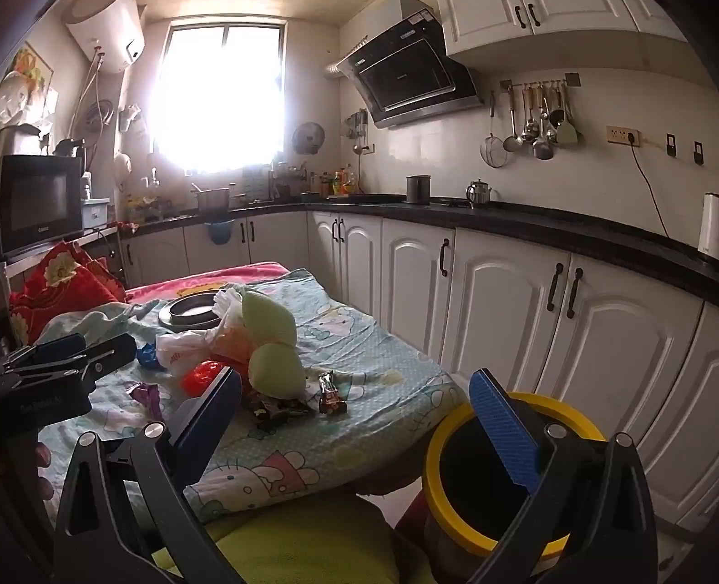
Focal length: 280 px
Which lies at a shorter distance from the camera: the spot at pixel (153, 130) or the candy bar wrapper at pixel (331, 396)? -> the candy bar wrapper at pixel (331, 396)
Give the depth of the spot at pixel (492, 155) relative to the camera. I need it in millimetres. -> about 1151 mm
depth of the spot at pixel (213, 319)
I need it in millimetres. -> about 479 mm
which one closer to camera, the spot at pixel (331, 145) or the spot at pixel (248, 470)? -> the spot at pixel (248, 470)
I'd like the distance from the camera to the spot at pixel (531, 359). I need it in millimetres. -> about 681 mm
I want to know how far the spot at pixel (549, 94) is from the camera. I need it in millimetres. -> about 782 mm
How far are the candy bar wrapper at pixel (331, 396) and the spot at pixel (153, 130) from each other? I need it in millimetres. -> about 2432 mm
